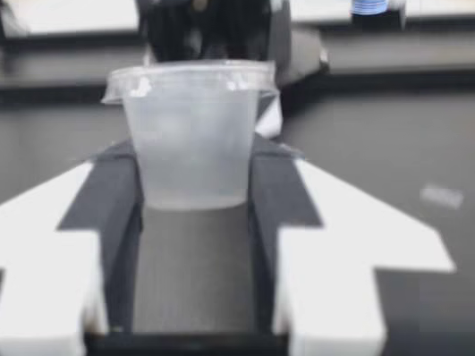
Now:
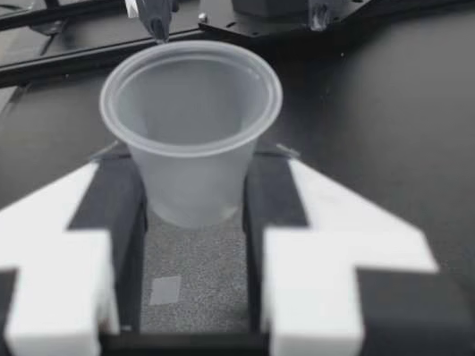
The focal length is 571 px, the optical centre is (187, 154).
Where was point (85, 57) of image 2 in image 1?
[24, 87]
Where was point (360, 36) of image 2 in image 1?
[296, 104]
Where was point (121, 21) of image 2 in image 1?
[65, 61]
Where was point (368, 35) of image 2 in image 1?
[304, 104]
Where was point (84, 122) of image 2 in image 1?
[13, 149]
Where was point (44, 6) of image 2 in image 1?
out of view
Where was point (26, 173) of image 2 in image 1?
out of view
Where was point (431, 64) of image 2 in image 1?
[360, 137]
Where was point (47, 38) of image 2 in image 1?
out of view
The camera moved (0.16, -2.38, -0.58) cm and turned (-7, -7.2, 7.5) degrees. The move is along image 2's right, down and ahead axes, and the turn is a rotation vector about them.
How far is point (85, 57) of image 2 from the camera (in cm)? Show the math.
Match in image 1: (24, 87)
Lens distortion: small
With the camera's turn undone = (24, 87) rotated by (7, 7.2, -7.5) degrees = (85, 35)
Parallax in y = 35 − 57 = -22 px
Pixels from centre = 35 − 154 = -119 px
Depth = (focal length × move down − pixels from centre × move ahead) ÷ parallax = (571 × (-2.38) − (-119) × (-0.58)) ÷ (-22) = (-1358.98 − 69.02) ÷ (-22) = -1428 ÷ (-22) = 64.9 cm
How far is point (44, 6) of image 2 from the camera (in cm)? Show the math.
Match in image 1: out of view, so can't triangulate
Depth ≈ 81.7 cm
